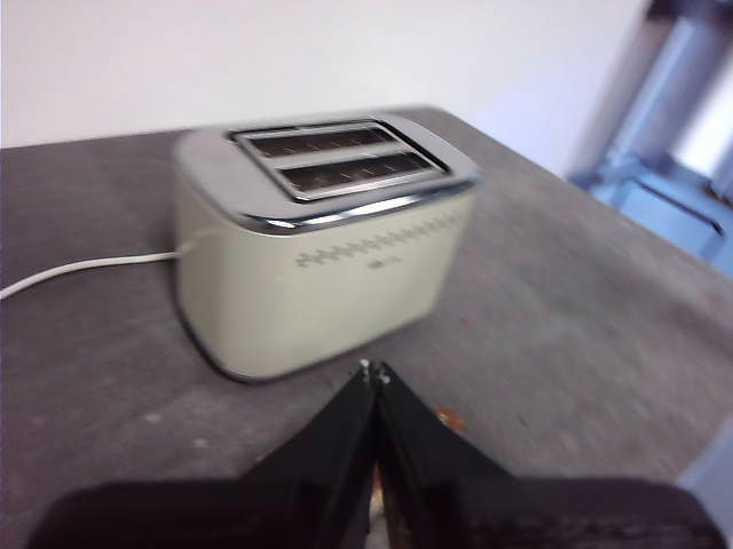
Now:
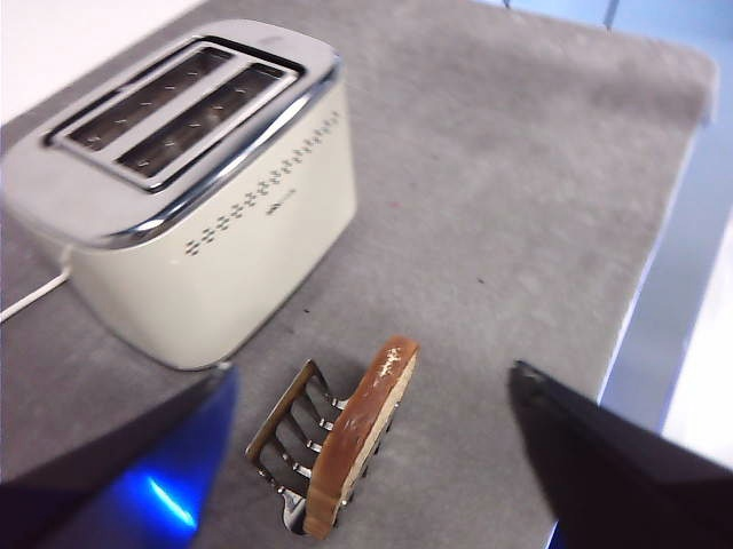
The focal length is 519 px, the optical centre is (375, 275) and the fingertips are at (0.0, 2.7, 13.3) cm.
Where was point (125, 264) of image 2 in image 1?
[246, 246]
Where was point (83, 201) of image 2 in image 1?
[240, 185]
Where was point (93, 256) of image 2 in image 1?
[226, 228]
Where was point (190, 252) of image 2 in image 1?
[299, 262]
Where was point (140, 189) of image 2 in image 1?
[287, 196]
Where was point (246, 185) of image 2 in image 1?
[366, 233]
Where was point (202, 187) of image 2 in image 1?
[335, 215]
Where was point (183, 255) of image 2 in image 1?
[293, 262]
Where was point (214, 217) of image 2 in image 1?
[330, 244]
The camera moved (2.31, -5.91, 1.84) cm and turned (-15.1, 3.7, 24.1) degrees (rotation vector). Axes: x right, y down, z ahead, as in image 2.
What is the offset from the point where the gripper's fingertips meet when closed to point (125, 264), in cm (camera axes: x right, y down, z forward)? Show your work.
Same point in image 1: (246, 246)
Lens distortion: small
Without the rotation = (246, 246) rotated by (15.1, -3.7, -24.1) degrees = (175, 173)
Parallax in y = 173 - 264 = -91 px
Pixels from centre = 173 - 275 = -102 px
Depth = (focal length · move down - pixels from centre · move ahead) / parallax = (519 · (-5.91) - (-102) · 1.84) / (-91) = (-3067.29 - (-187.68)) / (-91) = -2879.61 / (-91) = 31.6 cm
Right of the camera = (x - centre x) · depth / focal length = (125 - 375) · 31.6 / 519 = -15.2 cm
Down from the camera = (y - centre y) · depth / focal length = (264 - 275) · 31.6 / 519 = -0.7 cm
Offset = (right, down, depth) - fingertips = (-15.2, -0.7, 31.6) - (0.0, 2.7, 13.3) = (-15.2, -3.4, 18.3) cm
Between the fingers? no
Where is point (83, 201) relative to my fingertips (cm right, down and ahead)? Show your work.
Same point in image 1: (240, 185)
Lens distortion: small
Without the rotation = (240, 185) rotated by (15.1, -3.7, -24.1) degrees = (136, 114)
Parallax in y = 114 - 201 = -87 px
Pixels from centre = 114 - 275 = -161 px
Depth = (focal length · move down - pixels from centre · move ahead) / parallax = (519 · (-5.91) - (-161) · 1.84) / (-87) = (-3067.29 - (-296.24)) / (-87) = -2771.05 / (-87) = 31.9 cm
Right of the camera = (x - centre x) · depth / focal length = (83 - 375) · 31.9 / 519 = -17.9 cm
Down from the camera = (y - centre y) · depth / focal length = (201 - 275) · 31.9 / 519 = -4.5 cm
Offset = (right, down, depth) - fingertips = (-17.9, -4.5, 31.9) - (0.0, 2.7, 13.3) = (-17.9, -7.2, 18.6) cm
Between the fingers? no
